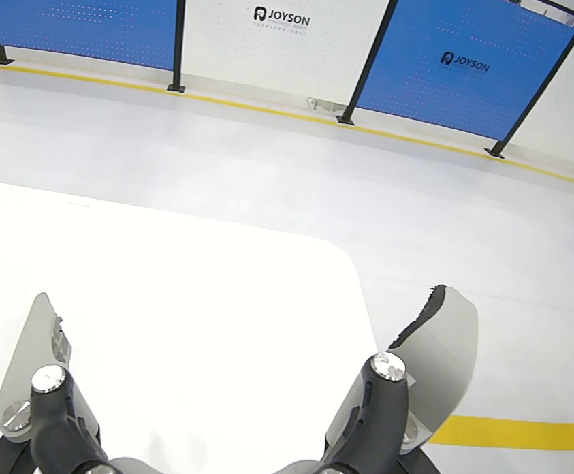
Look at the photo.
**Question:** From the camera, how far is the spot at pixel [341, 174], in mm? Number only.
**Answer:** 2285

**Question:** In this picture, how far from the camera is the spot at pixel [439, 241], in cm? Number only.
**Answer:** 199.8

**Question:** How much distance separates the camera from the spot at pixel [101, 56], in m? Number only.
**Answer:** 2.416

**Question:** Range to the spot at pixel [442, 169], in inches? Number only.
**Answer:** 111.9

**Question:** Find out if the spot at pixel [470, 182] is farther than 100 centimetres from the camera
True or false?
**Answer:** true

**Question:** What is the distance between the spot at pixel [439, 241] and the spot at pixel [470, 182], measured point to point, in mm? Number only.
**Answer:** 1059

